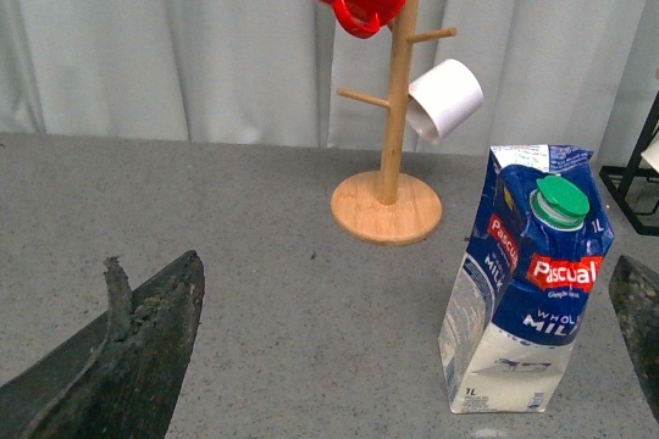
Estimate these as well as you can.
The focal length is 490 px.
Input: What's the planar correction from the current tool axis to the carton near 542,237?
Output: right by 9.3 cm, then down by 9.6 cm
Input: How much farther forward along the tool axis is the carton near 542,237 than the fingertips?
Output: approx. 14.0 cm
